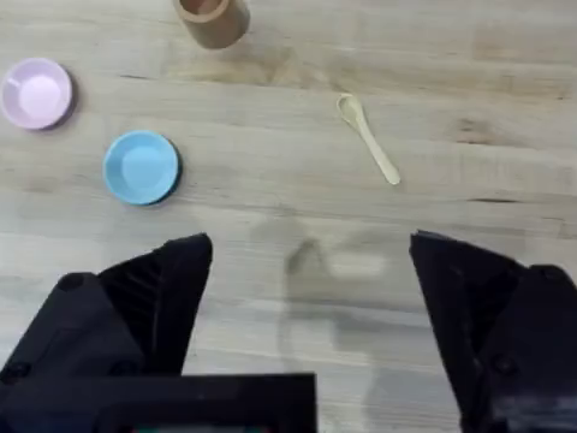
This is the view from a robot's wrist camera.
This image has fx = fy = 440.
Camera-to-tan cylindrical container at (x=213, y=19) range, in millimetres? 428 millimetres
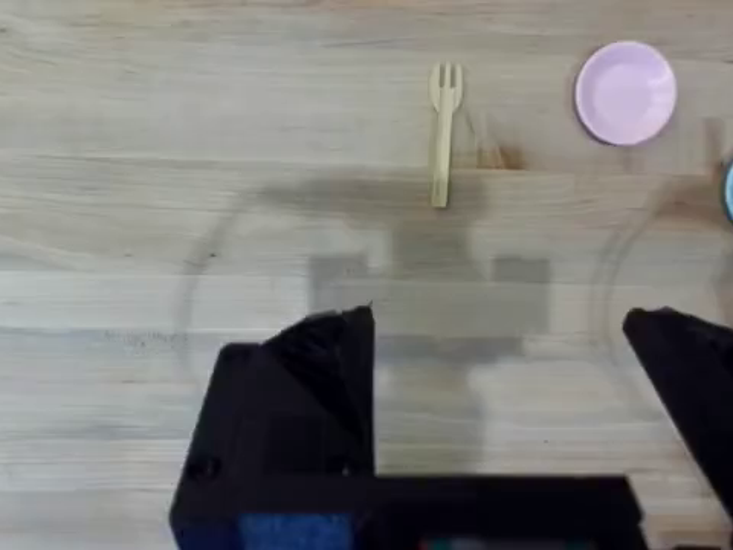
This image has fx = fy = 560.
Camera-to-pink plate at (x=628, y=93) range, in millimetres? 440 millimetres
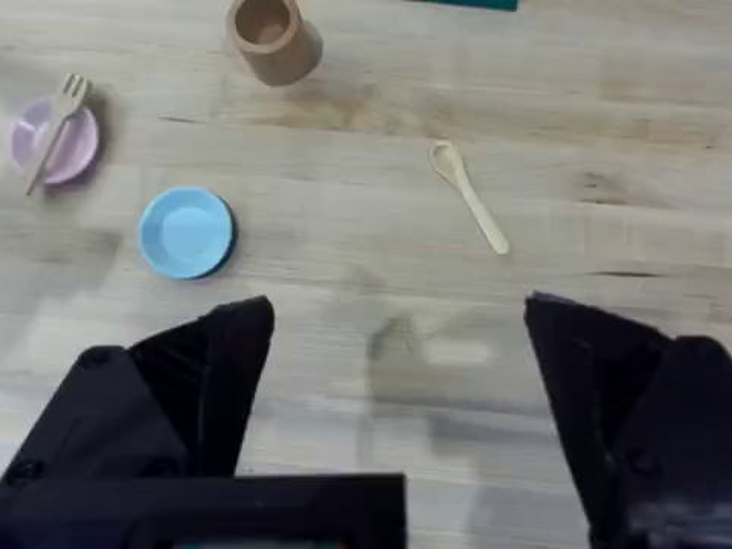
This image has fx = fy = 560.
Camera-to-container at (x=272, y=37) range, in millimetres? 472 millimetres
